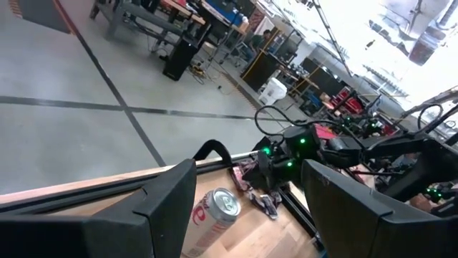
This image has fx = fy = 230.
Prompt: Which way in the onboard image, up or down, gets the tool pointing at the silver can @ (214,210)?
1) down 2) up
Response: 1)

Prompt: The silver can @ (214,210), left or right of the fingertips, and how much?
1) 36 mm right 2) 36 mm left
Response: 2)

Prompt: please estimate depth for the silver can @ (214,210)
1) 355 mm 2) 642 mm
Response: 1)

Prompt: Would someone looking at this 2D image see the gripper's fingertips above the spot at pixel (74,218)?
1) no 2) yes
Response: 2)

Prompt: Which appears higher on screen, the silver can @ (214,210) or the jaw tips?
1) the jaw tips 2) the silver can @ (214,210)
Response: 1)

